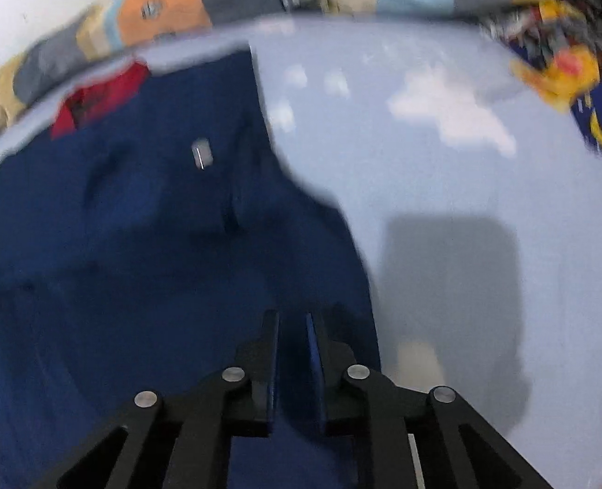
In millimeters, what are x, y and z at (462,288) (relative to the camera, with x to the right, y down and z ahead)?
(94, 25, 146)

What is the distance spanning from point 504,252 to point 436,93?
6.55 inches

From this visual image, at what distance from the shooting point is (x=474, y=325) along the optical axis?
0.443 feet

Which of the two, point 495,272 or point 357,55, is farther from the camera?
point 357,55

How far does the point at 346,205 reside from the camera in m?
0.18

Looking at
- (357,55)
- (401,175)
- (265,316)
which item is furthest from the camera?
(357,55)

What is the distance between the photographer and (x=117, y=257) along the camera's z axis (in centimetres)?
16.5

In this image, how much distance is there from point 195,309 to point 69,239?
13.5 centimetres

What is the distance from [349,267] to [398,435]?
0.10 metres

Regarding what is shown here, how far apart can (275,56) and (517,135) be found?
27.4 cm

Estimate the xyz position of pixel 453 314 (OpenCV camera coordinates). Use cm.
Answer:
(8.5, 3.9, 14.0)

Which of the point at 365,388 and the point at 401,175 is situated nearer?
the point at 365,388

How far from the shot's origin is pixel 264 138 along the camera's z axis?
0.20 m

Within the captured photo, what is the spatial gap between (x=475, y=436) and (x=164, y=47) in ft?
1.81

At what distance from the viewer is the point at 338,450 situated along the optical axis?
0.354 ft

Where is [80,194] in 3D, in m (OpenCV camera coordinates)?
(-0.182, -0.042, 0.184)

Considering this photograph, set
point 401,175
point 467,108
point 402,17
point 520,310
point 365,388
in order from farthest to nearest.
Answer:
point 402,17
point 467,108
point 401,175
point 520,310
point 365,388

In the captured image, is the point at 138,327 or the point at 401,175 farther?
the point at 401,175

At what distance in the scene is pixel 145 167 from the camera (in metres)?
0.19

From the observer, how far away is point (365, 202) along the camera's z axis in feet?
0.58

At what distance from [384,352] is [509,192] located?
0.15m

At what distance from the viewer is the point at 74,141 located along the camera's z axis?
223mm

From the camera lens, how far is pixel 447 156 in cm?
19.0
